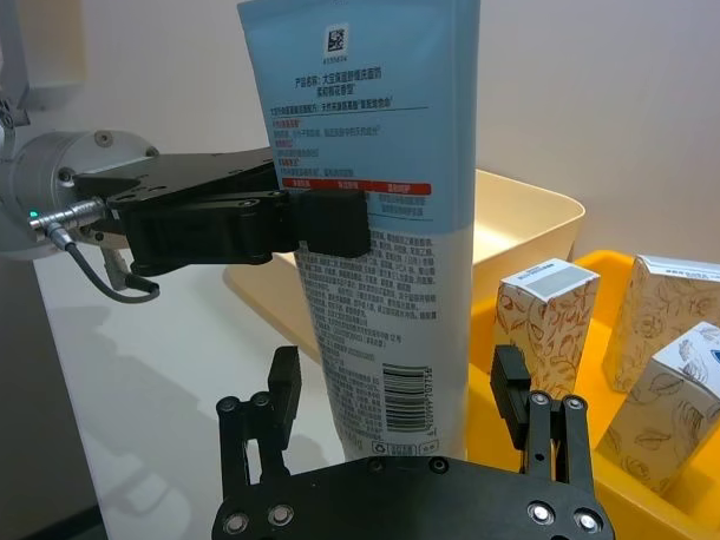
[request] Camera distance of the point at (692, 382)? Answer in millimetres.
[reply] Estimated at 206 millimetres.
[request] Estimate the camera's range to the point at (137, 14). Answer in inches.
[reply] Maybe 24.2 inches.
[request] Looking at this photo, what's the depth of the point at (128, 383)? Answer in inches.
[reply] 13.6 inches, roughly.
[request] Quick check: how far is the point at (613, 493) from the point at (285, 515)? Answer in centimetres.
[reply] I'd say 15.4 centimetres.
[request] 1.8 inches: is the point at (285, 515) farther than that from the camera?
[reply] yep
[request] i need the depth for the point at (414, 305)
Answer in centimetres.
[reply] Looks like 13.1 centimetres.
